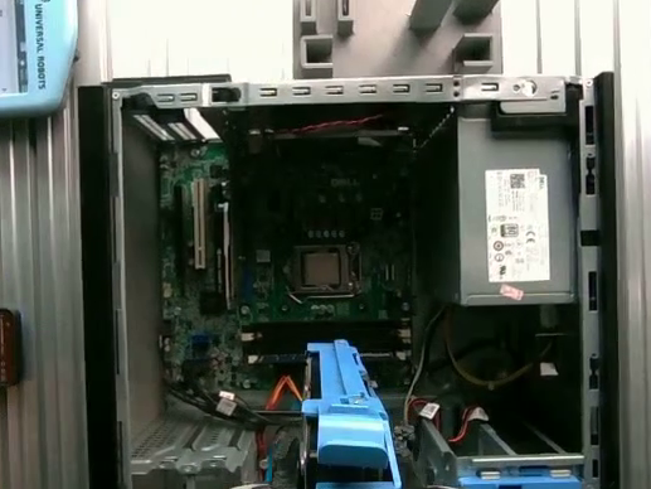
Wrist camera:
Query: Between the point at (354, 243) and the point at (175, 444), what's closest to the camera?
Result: the point at (175, 444)
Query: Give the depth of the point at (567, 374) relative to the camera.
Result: 348mm
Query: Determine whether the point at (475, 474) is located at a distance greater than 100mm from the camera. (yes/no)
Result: yes
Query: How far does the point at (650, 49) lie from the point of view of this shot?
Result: 513mm
